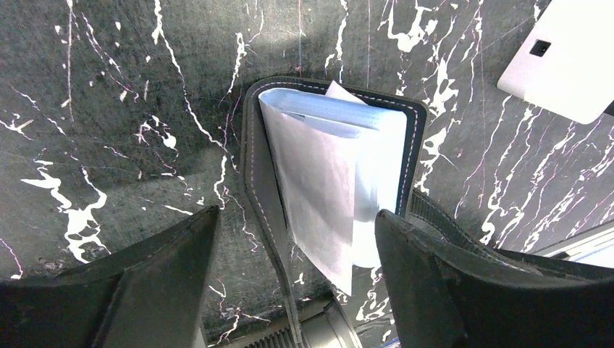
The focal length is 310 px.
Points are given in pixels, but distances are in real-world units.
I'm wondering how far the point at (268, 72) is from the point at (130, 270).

approx. 0.106 m

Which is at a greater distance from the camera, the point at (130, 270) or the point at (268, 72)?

the point at (268, 72)

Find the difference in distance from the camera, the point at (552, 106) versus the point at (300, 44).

approx. 0.064 m

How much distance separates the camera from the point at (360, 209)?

approx. 0.136 m

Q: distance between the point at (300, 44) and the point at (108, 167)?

approx. 0.108 m

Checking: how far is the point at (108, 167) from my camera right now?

approx. 0.147 m

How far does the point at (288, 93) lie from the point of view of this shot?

approx. 0.142 m

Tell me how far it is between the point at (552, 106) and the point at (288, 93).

approx. 0.191 m

